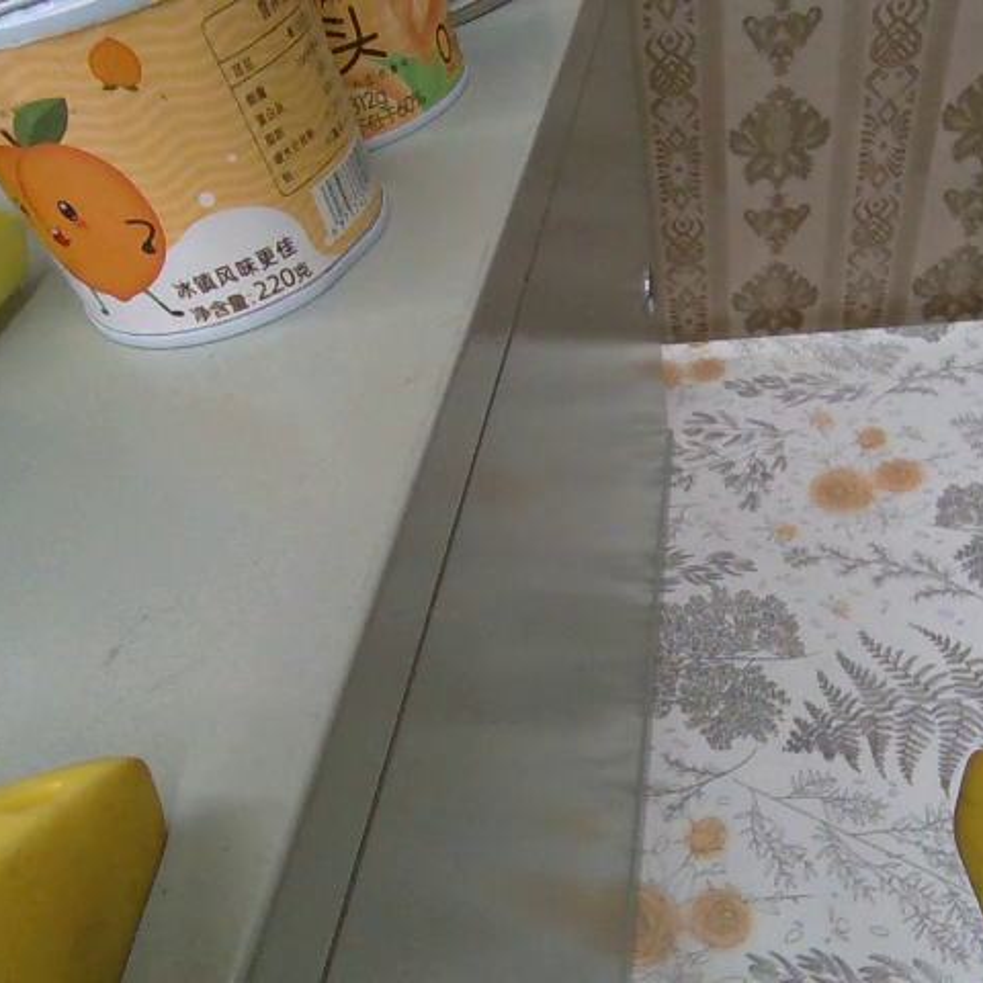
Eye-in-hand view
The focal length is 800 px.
> I want to know the distance between the gripper fingertips and the fruit-printed can at 173,142.
12.5 cm.
